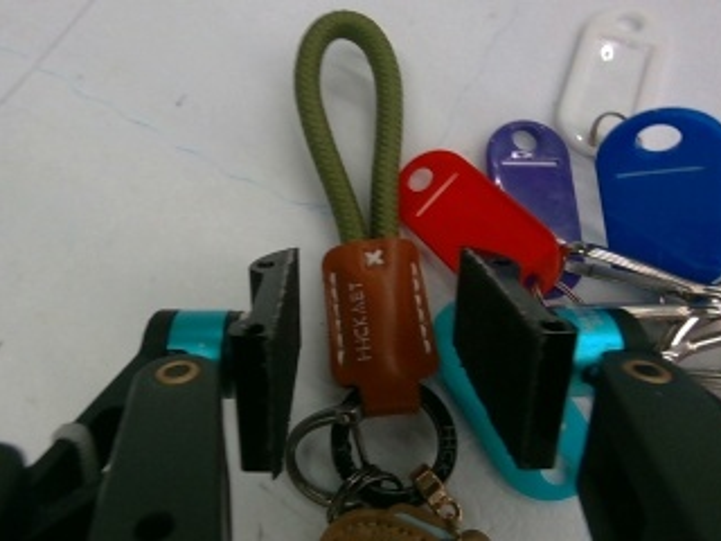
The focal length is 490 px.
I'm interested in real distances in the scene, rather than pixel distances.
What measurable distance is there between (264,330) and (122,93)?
11.7 cm

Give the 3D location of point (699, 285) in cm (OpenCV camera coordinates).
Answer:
(7.2, 0.3, 10.9)

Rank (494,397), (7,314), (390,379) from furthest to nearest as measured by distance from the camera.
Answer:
(7,314)
(390,379)
(494,397)

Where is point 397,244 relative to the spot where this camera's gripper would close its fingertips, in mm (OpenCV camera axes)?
(7, -12, 4)

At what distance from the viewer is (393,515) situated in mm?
99

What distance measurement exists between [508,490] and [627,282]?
0.174 feet

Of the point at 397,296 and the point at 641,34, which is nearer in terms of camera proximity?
the point at 397,296

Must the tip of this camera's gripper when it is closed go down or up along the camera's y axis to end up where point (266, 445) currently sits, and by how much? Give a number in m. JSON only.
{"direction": "down", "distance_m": 0.020}

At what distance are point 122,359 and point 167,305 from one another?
0.059ft

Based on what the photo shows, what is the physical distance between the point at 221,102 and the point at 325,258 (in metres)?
0.06

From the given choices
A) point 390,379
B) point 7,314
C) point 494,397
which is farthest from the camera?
point 7,314

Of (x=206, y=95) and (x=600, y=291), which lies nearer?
(x=600, y=291)

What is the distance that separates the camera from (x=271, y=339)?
0.07 metres

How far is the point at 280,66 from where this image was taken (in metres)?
0.15

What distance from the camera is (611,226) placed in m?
0.11

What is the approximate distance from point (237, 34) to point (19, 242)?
9.1 cm

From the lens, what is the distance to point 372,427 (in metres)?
0.12

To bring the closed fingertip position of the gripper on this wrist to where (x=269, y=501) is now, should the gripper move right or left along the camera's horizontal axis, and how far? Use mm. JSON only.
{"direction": "left", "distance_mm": 23}

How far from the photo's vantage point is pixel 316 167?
0.13 meters

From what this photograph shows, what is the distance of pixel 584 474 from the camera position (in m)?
0.07

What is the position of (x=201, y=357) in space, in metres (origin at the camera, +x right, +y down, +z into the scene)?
(-0.023, 0.012, 0.068)

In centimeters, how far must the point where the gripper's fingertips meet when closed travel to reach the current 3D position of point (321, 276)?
1.9

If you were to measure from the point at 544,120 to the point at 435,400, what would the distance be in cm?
8.0

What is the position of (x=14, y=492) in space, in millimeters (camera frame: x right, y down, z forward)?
(-35, 23, 47)

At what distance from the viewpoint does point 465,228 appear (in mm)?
120

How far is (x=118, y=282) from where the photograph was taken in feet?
0.43
